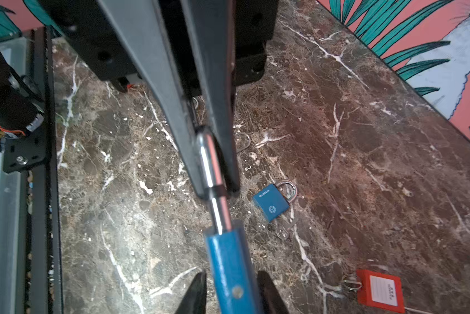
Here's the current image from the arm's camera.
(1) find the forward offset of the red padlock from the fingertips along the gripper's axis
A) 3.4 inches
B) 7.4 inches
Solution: A
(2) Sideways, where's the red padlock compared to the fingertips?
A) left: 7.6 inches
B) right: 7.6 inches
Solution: B
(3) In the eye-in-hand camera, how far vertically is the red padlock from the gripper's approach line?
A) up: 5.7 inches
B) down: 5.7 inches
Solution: B
